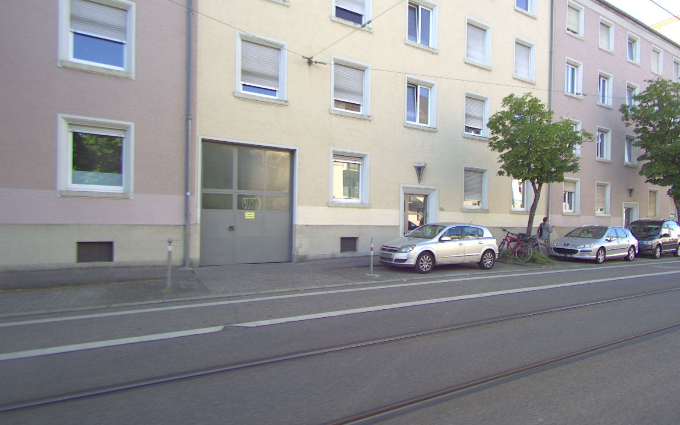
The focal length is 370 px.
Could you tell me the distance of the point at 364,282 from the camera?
354 inches

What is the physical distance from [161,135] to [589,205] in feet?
73.8

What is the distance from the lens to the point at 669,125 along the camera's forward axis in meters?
21.0

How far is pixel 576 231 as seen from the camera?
15555 millimetres

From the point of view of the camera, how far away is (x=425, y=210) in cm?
1549

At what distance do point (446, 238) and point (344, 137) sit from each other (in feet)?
16.8

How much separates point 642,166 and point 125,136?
25484 mm

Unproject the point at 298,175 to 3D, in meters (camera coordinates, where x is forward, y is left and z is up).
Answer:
(12.46, 1.39, 1.21)

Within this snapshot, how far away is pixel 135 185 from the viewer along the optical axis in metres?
10.2

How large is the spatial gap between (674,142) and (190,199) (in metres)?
23.1

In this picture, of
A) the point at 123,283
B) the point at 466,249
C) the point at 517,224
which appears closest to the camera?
the point at 123,283

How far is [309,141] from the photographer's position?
12704 millimetres

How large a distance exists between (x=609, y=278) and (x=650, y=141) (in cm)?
1605

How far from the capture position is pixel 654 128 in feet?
64.6

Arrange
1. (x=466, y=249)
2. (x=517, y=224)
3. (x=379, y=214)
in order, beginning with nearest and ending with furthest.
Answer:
(x=466, y=249) < (x=379, y=214) < (x=517, y=224)

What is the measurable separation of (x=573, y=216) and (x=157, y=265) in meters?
20.9

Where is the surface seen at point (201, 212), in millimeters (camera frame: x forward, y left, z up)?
(11302, 4222, -7)

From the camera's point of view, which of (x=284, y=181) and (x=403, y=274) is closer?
(x=403, y=274)

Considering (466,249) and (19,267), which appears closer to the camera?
(19,267)

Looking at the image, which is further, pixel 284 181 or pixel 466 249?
pixel 284 181

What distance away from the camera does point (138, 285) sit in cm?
816

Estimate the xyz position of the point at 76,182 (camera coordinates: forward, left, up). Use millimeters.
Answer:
(9863, 6944, 769)

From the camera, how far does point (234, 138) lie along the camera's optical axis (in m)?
11.5
